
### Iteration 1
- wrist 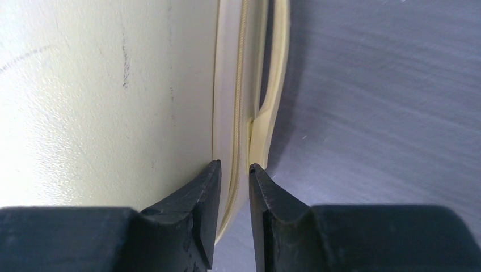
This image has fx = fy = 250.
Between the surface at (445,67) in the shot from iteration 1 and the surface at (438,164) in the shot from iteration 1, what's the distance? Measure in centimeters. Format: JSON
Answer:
{"answer_cm": 9.0}

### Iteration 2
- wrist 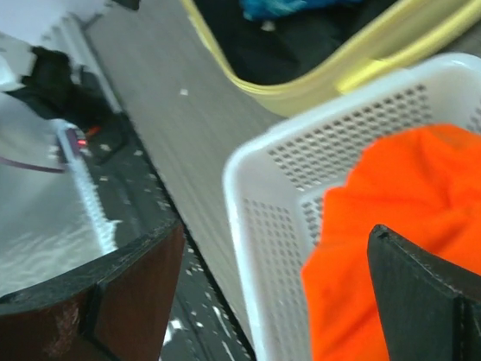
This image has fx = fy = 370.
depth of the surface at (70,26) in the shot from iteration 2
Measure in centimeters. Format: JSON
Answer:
{"answer_cm": 82.7}
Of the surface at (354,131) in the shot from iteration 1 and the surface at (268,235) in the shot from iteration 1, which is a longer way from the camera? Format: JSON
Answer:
{"answer": "surface at (354,131) in the shot from iteration 1"}
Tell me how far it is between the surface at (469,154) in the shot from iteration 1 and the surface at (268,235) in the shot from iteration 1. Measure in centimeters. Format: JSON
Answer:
{"answer_cm": 25.9}
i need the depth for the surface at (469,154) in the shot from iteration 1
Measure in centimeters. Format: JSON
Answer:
{"answer_cm": 22.3}
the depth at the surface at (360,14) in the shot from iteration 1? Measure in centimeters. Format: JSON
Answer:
{"answer_cm": 24.0}
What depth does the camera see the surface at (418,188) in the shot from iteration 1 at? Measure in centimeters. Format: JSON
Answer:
{"answer_cm": 23.8}
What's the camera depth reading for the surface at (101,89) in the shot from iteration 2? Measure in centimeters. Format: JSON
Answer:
{"answer_cm": 70.6}
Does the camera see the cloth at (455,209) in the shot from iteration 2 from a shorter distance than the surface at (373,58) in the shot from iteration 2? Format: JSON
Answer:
{"answer": true}
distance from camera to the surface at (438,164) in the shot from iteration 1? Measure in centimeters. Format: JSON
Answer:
{"answer_cm": 23.1}
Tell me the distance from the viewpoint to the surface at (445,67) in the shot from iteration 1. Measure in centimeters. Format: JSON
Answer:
{"answer_cm": 22.2}
